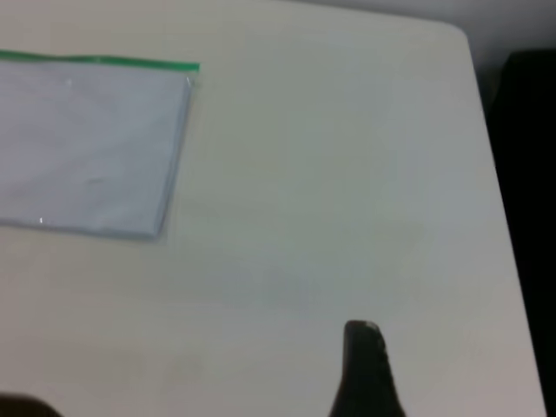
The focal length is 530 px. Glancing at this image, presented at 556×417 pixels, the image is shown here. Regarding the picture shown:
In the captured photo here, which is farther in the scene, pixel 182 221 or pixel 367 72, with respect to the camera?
pixel 367 72

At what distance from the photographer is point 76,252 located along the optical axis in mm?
500

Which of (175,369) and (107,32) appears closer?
(175,369)

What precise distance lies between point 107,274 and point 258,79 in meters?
0.304

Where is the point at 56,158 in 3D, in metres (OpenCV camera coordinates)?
(-0.224, -0.057, 0.552)

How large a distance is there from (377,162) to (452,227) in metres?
0.109

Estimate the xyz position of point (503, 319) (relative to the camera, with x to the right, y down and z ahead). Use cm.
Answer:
(22.2, 10.3, 51.5)

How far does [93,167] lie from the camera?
55.1 cm

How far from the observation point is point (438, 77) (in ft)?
2.261

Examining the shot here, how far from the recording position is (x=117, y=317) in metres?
0.472

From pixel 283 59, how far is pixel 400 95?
0.153m

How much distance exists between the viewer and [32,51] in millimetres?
630

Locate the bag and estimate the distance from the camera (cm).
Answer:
(87,148), 56.3 cm

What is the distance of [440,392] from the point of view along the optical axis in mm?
470

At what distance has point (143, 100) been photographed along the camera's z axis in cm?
60.8

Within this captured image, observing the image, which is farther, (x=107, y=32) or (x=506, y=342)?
(x=107, y=32)

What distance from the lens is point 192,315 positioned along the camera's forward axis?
0.481m

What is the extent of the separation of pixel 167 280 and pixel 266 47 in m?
0.345
